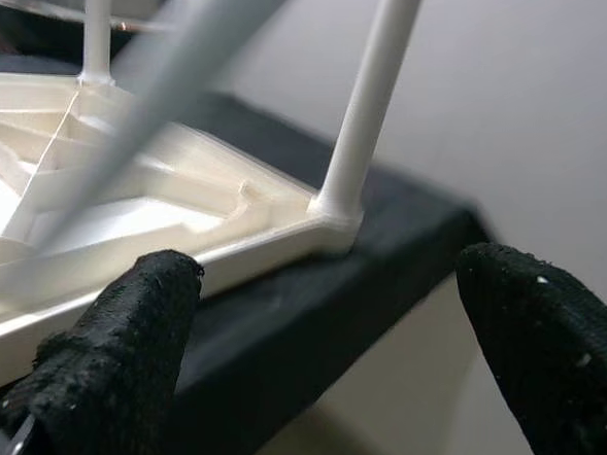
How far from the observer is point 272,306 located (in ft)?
1.045

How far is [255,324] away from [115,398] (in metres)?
0.240

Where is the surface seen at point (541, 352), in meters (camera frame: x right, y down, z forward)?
(0.040, 0.021, 0.071)

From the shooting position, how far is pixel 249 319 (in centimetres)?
29.9

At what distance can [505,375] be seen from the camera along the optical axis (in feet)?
0.264

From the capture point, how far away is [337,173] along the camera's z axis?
0.396m

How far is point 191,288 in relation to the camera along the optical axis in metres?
0.092

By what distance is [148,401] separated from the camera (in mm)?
70

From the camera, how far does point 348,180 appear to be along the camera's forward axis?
39.6cm

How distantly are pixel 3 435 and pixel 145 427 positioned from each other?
0.069 feet

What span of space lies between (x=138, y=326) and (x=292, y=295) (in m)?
0.270

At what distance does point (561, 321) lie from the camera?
67 mm

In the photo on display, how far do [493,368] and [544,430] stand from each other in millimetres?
16

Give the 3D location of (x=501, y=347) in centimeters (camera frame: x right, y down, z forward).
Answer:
(3.9, 2.4, 8.2)

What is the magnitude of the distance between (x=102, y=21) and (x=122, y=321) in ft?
2.334

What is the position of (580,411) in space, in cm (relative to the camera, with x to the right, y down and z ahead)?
(4.1, 2.7, 6.2)

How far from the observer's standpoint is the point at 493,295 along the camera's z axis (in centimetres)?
8.7
